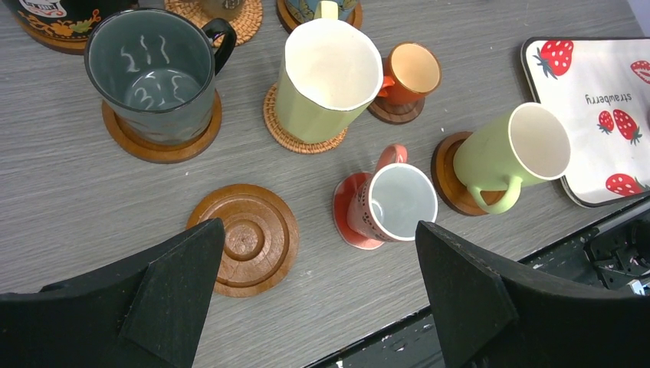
need width of the pale green mug at [513, 156]
Answer:
7.4cm
which one closer to camera, the dark green cup at [154, 64] or the strawberry tray at [588, 73]?
Answer:
The dark green cup
How far apart are the pale green mug at [513, 156] and the strawberry tray at [588, 73] in real space, point to point?
Answer:
37.0cm
Is it the pale green mug at [513, 156] or the small orange cup at [411, 65] that's farther from the camera?
Answer:
The small orange cup
